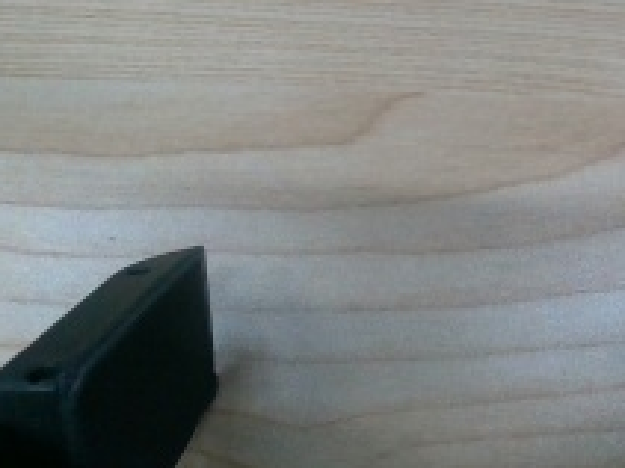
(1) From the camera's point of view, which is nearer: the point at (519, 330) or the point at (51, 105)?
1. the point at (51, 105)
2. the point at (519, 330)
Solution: 2
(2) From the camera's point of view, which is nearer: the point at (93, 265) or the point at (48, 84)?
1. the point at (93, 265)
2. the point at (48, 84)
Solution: 1
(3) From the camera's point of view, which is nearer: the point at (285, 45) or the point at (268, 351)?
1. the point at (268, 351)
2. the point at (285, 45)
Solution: 1
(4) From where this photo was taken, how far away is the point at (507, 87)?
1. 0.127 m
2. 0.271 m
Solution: 1
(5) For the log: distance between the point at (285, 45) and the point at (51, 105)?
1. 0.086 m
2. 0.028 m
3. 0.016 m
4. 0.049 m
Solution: 4
